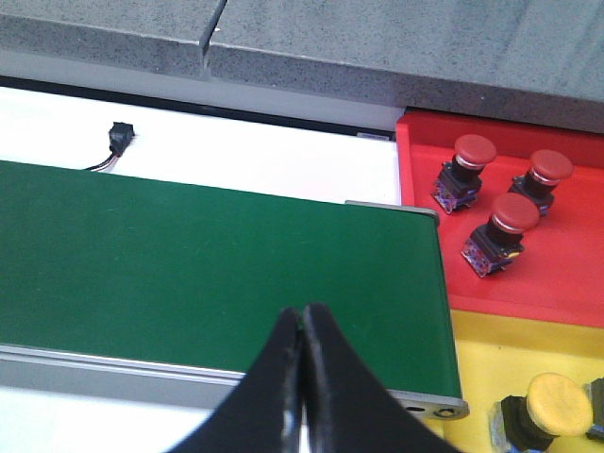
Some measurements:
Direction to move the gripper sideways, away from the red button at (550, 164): left.
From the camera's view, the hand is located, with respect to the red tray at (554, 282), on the left.
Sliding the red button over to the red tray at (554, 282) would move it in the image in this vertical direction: down.
